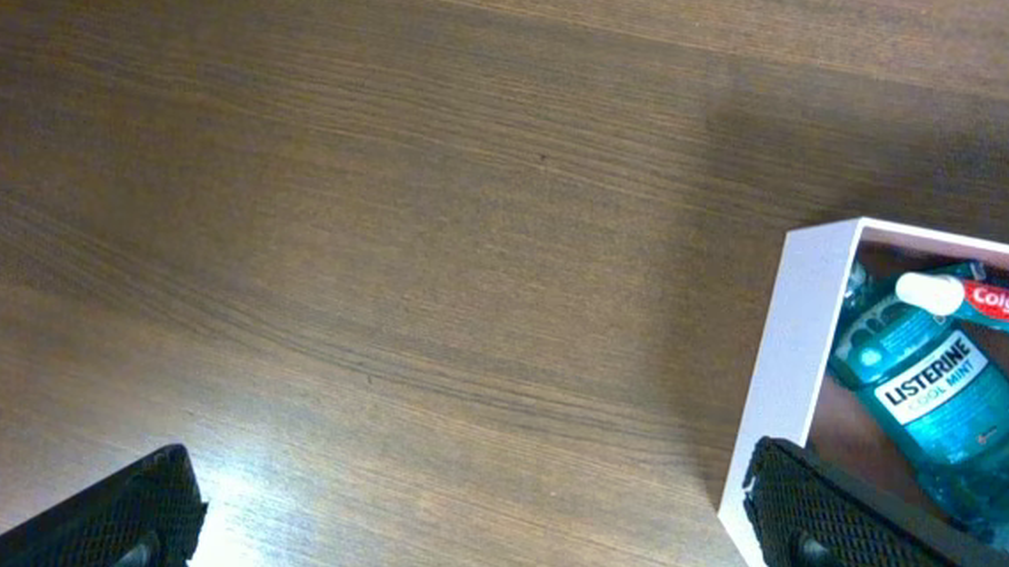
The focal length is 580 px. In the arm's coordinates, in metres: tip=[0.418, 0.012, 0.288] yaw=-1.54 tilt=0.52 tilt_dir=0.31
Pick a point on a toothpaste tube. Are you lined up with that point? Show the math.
Toothpaste tube: pixel (1008, 310)
Going straight down, the gripper lands at: (547, 338)
Offset right in the picture ≈ 0.245 m
Offset up in the picture ≈ 0.024 m
Picture right, in the arm's axes = (cos(yaw), sin(yaw)) = (cos(-1.54), sin(-1.54)) = (0.031, -1.000)
Picture up, in the arm's axes = (-sin(yaw), cos(yaw)) = (1.000, 0.031)
Move = offset right × picture right + offset up × picture up = 0.245 × (0.031, -1.000) + 0.024 × (1.000, 0.031) = (0.032, -0.244) m
New position = tip + move = (0.418, 0.012) + (0.032, -0.244) = (0.450, -0.232) m
Distance to move = √(0.032² + (-0.244)²) = 0.246 m
Lined up (within 0.02 m)? 0.246 ≥ 0.02, so no
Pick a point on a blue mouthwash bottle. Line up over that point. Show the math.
Blue mouthwash bottle: pixel (965, 427)
Going straight down, the gripper lands at: (547, 338)
Offset right in the picture ≈ 0.233 m
Offset up in the picture ≈ -0.041 m
Picture right, in the arm's axes = (cos(yaw), sin(yaw)) = (cos(-1.54), sin(-1.54)) = (0.031, -1.000)
Picture up, in the arm's axes = (-sin(yaw), cos(yaw)) = (1.000, 0.031)
Move = offset right × picture right + offset up × picture up = 0.233 × (0.031, -1.000) + (-0.041) × (1.000, 0.031) = (-0.034, -0.234) m
New position = tip + move = (0.418, 0.012) + (-0.034, -0.234) = (0.384, -0.222) m
Distance to move = √((-0.034)² + (-0.234)²) = 0.236 m
Lined up to begin with (within 0.02 m)? 0.236 ≥ 0.02, so no
